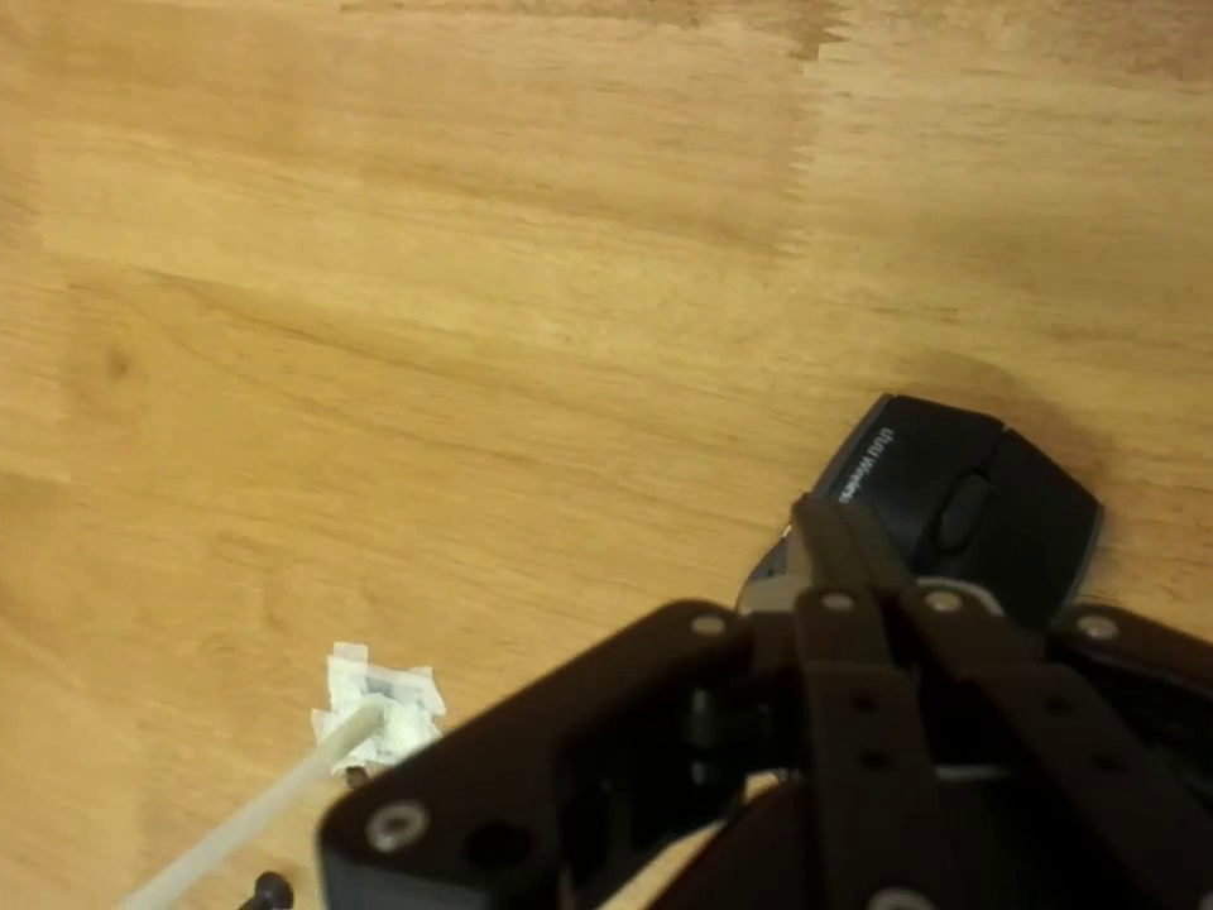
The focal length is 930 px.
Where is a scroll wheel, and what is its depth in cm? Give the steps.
Location: (974, 491)
Opposite edges: (942, 551), (981, 474)
Size in pixels = √((981 - 942)² + (551 - 474)²) = 86 px
Actual size ≈ 1.8 cm
Depth = focal length × actual size / size in pixels = 930 × 1.8 / 86 = 19.5 cm
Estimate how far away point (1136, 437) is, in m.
0.20
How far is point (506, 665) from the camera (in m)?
0.27
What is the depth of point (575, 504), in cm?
25.2
